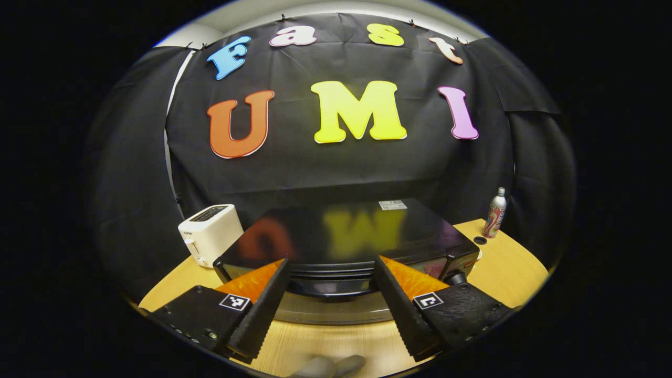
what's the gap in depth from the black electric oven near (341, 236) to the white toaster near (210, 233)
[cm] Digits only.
12.8
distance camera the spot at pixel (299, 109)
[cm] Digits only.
52.6
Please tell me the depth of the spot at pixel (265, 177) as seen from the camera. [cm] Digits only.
56.7
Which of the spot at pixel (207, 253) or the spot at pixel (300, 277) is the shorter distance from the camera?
spot at pixel (300, 277)
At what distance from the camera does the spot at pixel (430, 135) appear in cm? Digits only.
53.3
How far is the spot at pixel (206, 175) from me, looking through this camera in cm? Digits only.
54.4
